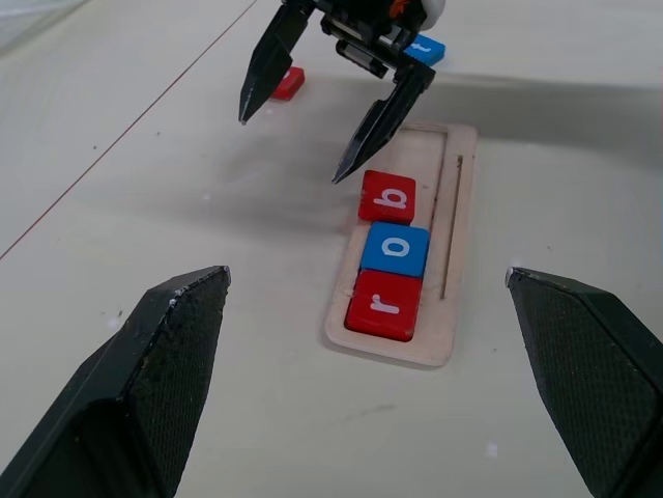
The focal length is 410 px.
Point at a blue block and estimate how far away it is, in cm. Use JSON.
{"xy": [397, 248], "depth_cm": 20.2}
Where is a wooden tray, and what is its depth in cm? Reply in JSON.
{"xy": [433, 155], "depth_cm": 25.0}
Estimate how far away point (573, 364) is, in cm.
7.6
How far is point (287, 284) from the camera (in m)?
0.205
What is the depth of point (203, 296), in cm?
8.6
